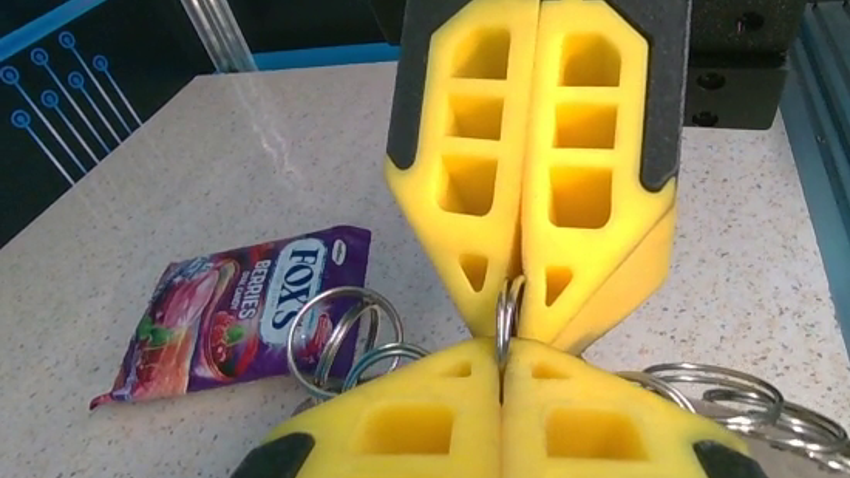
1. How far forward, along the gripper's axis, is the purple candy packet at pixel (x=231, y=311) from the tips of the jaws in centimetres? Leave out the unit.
23.5
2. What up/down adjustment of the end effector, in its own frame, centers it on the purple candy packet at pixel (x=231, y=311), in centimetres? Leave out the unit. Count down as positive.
20.0
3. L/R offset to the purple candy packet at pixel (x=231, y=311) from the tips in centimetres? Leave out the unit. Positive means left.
18.0
